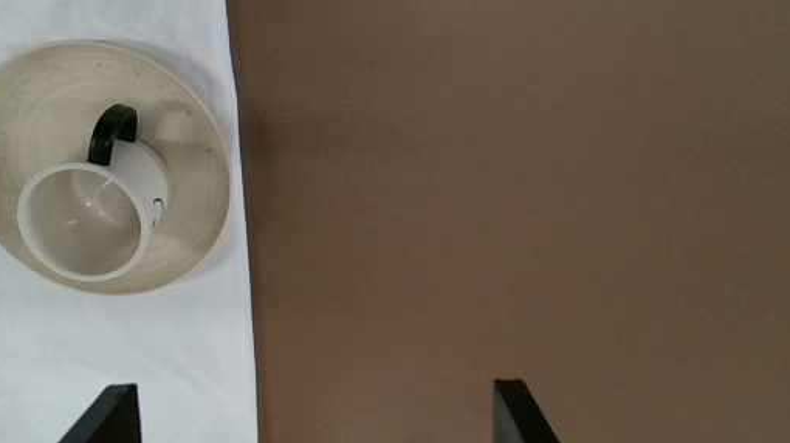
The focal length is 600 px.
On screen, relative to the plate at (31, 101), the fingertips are lower.
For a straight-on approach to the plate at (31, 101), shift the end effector 25.7 cm to the left and 8.1 cm up.
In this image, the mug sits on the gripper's left.
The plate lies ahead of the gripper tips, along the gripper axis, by 34.7 cm.
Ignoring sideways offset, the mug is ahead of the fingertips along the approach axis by 36.2 cm.
